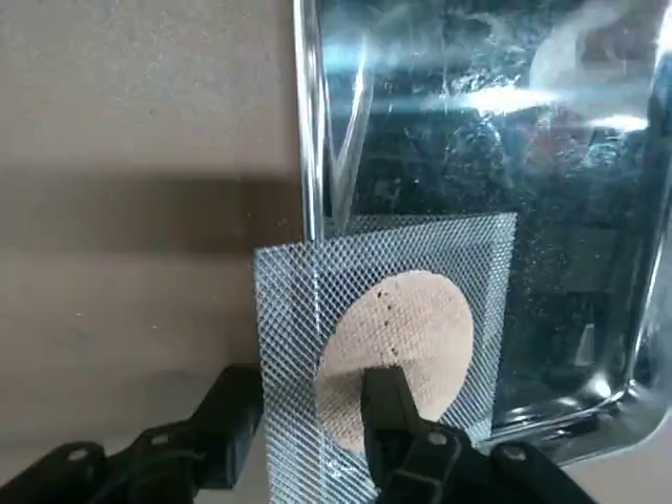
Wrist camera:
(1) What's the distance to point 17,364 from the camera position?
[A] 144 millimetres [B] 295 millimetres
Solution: [A]
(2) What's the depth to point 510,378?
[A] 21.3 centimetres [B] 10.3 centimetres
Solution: [A]
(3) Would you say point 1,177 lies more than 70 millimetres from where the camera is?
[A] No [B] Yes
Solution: [B]
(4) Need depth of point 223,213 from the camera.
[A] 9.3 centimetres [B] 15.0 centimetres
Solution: [B]
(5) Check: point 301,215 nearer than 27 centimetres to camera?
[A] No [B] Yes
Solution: [B]
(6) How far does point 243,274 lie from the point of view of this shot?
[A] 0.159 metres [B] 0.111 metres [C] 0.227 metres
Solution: [A]
